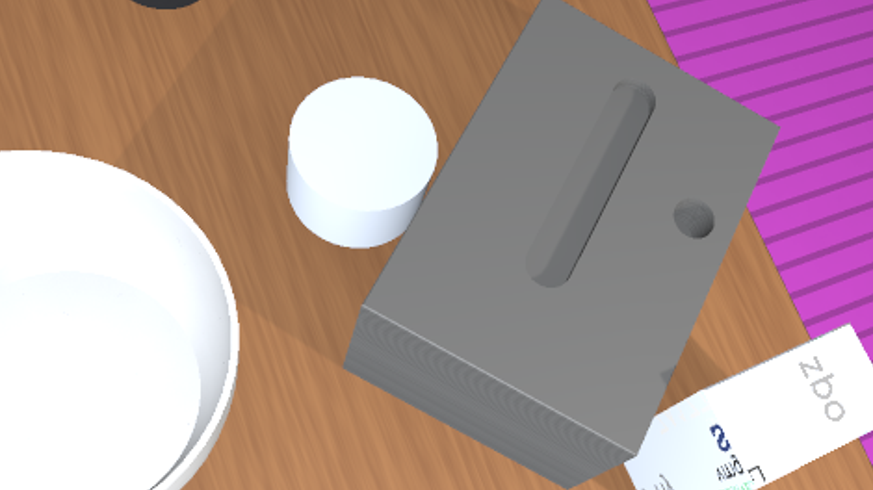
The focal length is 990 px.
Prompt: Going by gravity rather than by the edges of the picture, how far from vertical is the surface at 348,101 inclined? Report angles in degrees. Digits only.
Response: 90

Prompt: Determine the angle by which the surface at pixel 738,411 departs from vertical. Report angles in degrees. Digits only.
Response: 90

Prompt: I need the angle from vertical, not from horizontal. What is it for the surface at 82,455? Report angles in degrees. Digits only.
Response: 90

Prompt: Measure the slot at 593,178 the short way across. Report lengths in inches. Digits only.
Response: 0.7

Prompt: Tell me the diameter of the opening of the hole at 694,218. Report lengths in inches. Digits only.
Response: 0.6

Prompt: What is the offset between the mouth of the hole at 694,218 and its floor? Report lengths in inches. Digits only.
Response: 0.8

